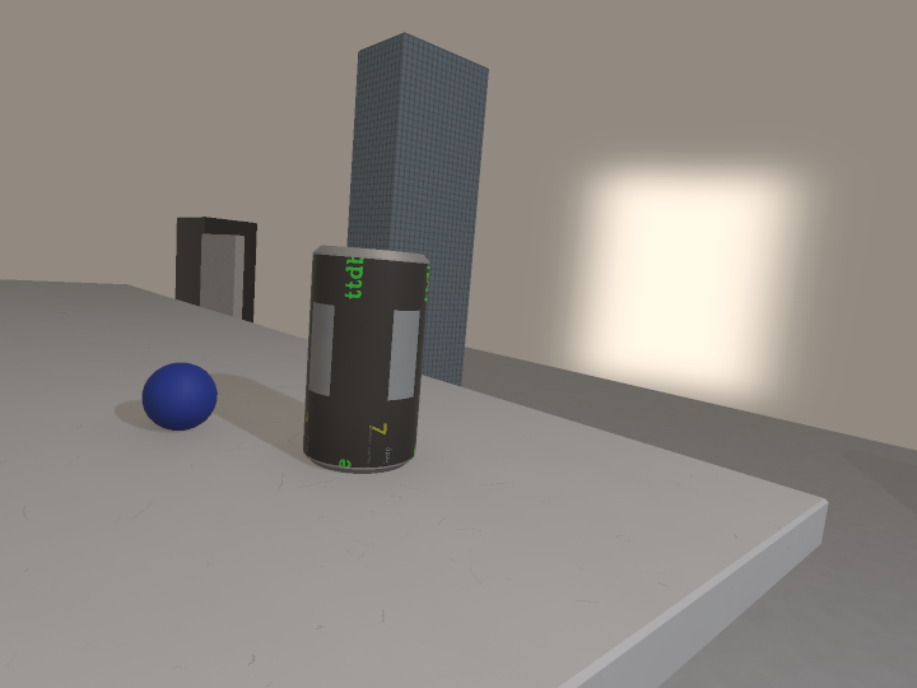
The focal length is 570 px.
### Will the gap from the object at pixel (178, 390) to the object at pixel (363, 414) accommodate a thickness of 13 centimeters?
no

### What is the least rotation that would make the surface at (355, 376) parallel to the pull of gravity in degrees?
0

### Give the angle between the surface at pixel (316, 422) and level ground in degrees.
90

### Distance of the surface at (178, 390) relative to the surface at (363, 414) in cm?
12

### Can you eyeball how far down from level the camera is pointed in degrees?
7

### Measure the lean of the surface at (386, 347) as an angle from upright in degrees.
0

